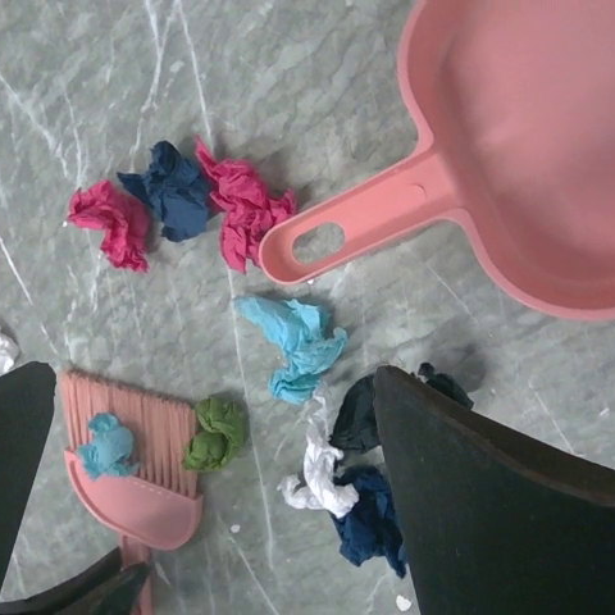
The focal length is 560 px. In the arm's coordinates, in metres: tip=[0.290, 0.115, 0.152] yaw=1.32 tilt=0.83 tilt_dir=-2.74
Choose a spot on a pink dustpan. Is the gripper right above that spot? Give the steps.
Pink dustpan: pixel (586, 103)
Spot straight below the gripper: (387, 282)
Offset right in the picture ≈ 0.071 m
Offset up in the picture ≈ 0.076 m
Picture right, in the arm's axes = (cos(yaw), sin(yaw)) = (cos(1.32), sin(1.32)) = (0.248, 0.969)
Picture up, in the arm's axes = (-sin(yaw), cos(yaw)) = (-0.969, 0.248)
Move = offset right × picture right + offset up × picture up = 0.071 × (0.248, 0.969) + 0.076 × (-0.969, 0.248) = (-0.056, 0.088) m
Target = tip + move = (0.290, 0.115) + (-0.056, 0.088) = (0.234, 0.203) m
Distance to move = √((-0.056)² + 0.088²) = 0.104 m
Lined up (within 0.02 m)? 0.104 ≥ 0.02, so no
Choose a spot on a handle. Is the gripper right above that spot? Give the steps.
Handle: pixel (382, 210)
Spot straight below the gripper: (387, 282)
Offset right in the picture ≈ 0.007 m
Offset up in the picture ≈ 0.036 m
Picture right, in the arm's axes = (cos(yaw), sin(yaw)) = (cos(1.32), sin(1.32)) = (0.248, 0.969)
Picture up, in the arm's axes = (-sin(yaw), cos(yaw)) = (-0.969, 0.248)
Move = offset right × picture right + offset up × picture up = 0.007 × (0.248, 0.969) + 0.036 × (-0.969, 0.248) = (-0.033, 0.016) m
Target = tip + move = (0.290, 0.115) + (-0.033, 0.016) = (0.257, 0.131) m
Distance to move = √((-0.033)² + 0.016²) = 0.037 m
Lined up (within 0.02 m)? 0.037 ≥ 0.02, so no
